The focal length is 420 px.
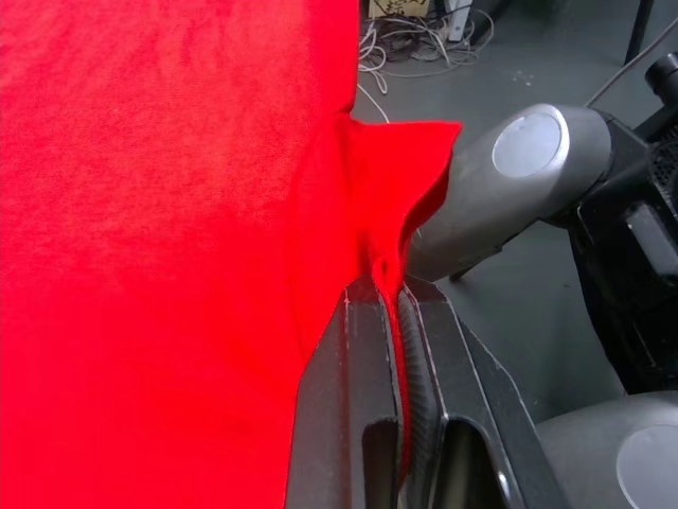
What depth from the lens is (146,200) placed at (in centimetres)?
16.2

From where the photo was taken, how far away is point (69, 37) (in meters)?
0.219

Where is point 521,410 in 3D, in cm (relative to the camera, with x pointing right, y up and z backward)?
(2.7, -2.3, -6.1)

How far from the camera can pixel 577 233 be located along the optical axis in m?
0.309

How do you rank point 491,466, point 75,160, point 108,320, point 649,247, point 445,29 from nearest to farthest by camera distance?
point 491,466 < point 108,320 < point 75,160 < point 649,247 < point 445,29

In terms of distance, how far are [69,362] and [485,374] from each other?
12.2 centimetres

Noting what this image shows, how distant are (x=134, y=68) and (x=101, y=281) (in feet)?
0.403

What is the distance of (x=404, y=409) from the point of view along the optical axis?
2.67 inches

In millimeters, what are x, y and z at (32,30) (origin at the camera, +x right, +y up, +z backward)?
(-164, 121, -223)

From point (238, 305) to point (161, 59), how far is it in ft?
0.503

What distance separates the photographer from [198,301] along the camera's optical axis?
129 mm

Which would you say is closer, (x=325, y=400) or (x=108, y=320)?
(x=325, y=400)

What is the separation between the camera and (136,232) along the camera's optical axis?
0.153 metres

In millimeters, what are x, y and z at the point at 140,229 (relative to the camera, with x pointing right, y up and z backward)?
(-72, 9, -154)

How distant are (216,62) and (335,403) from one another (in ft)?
0.642

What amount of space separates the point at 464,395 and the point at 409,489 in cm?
1.9

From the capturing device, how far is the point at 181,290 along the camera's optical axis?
0.439ft

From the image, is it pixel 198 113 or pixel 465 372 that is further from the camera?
pixel 198 113

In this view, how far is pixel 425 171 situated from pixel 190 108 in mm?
132

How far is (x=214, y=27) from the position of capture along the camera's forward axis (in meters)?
0.219

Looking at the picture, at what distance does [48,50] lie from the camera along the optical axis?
21.7cm

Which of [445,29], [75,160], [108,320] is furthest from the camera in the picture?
[445,29]

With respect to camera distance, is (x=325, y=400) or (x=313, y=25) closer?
(x=325, y=400)
